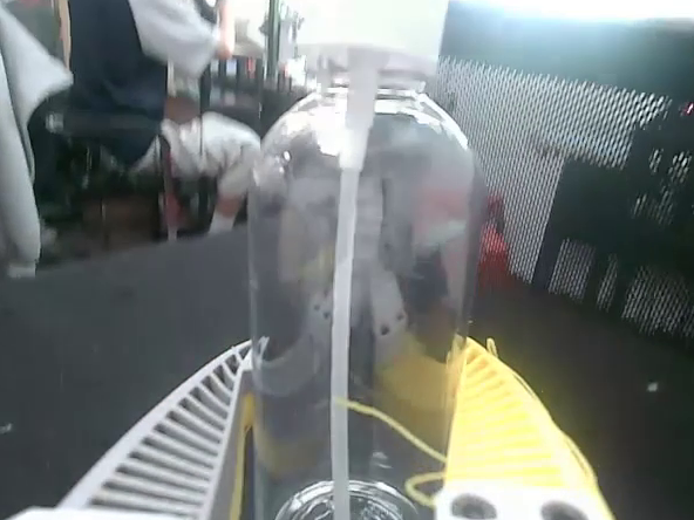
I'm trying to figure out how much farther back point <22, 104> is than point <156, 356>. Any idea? 1.121 metres.
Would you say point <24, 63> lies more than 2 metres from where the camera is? Nope
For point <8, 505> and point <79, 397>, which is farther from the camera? Point <79, 397> is deeper.
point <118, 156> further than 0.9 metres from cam Yep
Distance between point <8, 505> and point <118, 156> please Roughly 1.679 metres.
